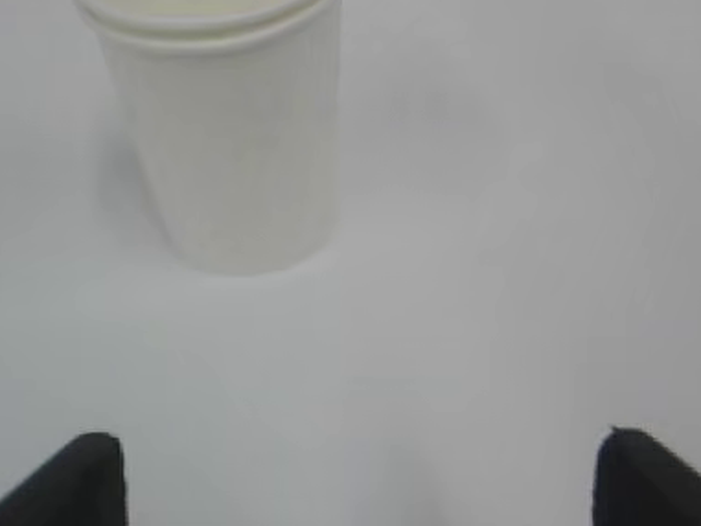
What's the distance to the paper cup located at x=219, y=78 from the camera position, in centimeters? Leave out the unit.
21.1
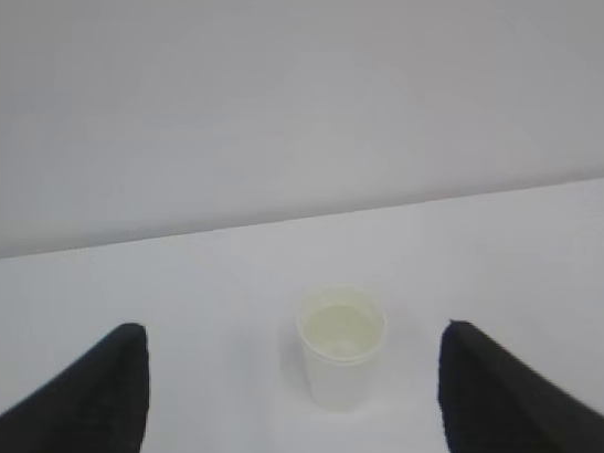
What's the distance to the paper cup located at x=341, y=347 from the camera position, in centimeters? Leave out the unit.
46.7
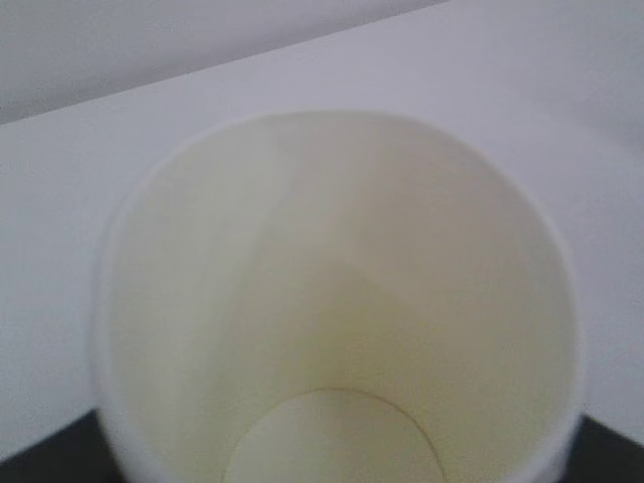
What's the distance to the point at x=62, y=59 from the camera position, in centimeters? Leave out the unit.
30.5
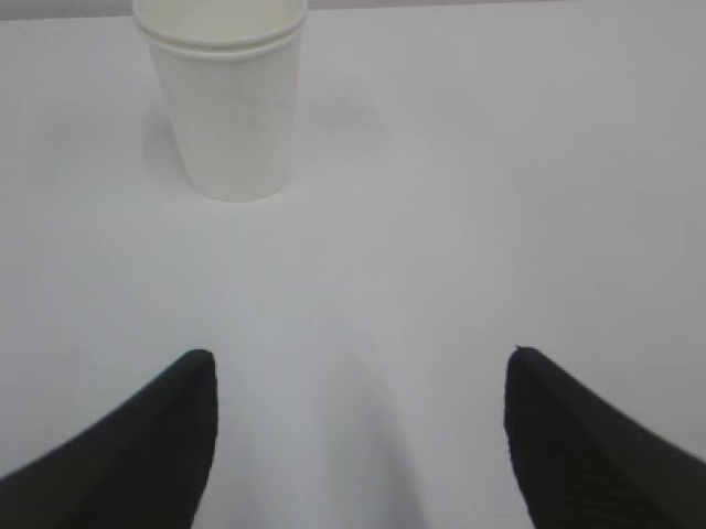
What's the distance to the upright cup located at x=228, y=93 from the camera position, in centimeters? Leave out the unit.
21.9
